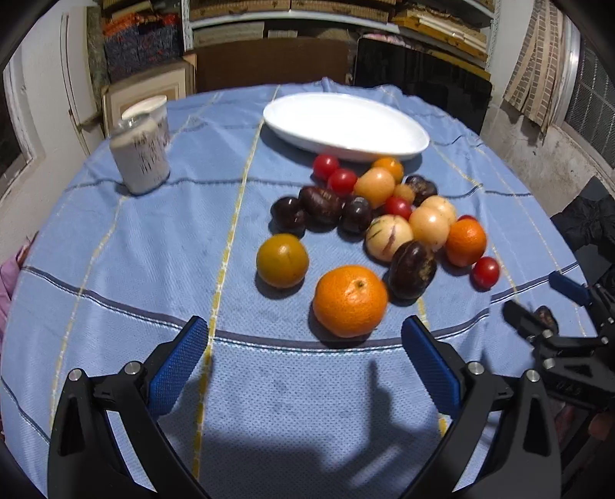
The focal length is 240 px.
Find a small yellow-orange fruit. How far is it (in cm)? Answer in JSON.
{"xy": [283, 261], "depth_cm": 15.2}
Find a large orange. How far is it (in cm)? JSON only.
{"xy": [350, 301], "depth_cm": 13.0}
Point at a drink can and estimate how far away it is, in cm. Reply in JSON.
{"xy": [140, 156], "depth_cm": 20.0}
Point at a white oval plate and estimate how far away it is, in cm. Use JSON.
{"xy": [346, 127], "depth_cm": 34.8}
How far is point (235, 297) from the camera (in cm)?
16.8
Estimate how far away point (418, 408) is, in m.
0.12
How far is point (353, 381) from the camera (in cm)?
13.4
